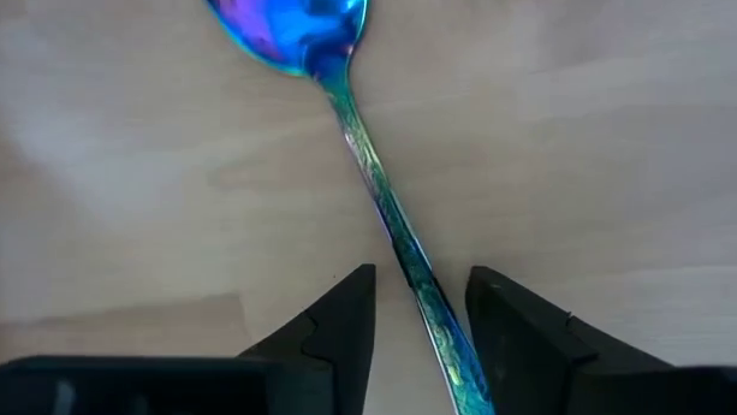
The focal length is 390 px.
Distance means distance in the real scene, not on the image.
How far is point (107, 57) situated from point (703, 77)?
156mm

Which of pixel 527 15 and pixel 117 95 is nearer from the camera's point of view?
pixel 527 15

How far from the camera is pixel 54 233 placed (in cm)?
12.1

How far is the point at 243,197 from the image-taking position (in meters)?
0.11

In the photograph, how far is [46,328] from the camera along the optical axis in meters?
0.12

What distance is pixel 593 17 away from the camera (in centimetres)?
9.1

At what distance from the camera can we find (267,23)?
10.0 cm

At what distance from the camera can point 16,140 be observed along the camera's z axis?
0.12 metres

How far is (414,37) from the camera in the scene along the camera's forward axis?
0.10m

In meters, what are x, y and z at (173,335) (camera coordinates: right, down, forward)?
(-0.056, 0.037, 0.113)

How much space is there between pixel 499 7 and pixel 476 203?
0.05 meters

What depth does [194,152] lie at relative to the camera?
109 mm

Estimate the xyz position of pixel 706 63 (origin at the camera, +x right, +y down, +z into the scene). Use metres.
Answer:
(0.079, -0.034, 0.089)

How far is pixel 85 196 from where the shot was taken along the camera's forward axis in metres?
0.12

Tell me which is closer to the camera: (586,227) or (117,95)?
(586,227)

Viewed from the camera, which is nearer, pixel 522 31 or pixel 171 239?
pixel 522 31

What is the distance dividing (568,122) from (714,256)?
4.8cm

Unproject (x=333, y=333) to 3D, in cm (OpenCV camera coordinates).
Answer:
(-0.6, 2.1, 6.5)

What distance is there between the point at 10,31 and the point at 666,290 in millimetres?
199

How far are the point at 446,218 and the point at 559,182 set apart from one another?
0.093 feet

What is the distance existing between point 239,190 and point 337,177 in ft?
0.09
